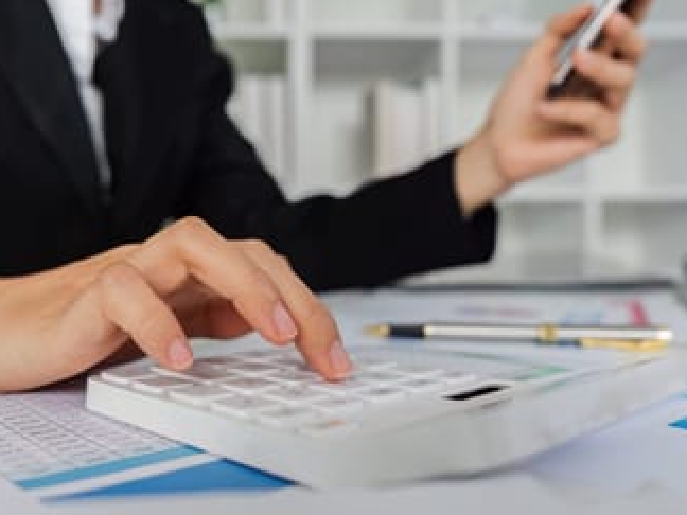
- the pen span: 15.9 cm
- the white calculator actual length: 20.1 cm
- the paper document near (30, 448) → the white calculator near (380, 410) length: 12.1 cm
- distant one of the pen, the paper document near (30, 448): the pen
